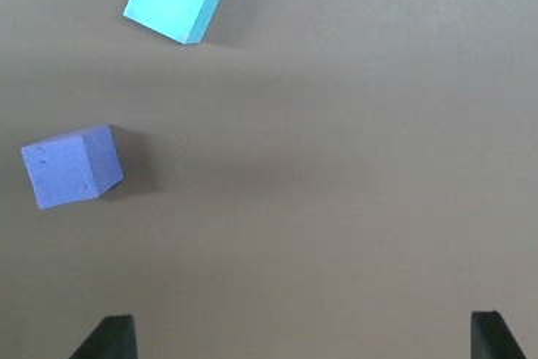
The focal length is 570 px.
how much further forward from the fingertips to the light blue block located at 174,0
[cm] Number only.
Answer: 36.1
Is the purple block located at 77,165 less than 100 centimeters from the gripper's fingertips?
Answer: Yes
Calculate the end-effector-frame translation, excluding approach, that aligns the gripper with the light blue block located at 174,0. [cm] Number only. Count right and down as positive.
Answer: [-13.7, -11.9]
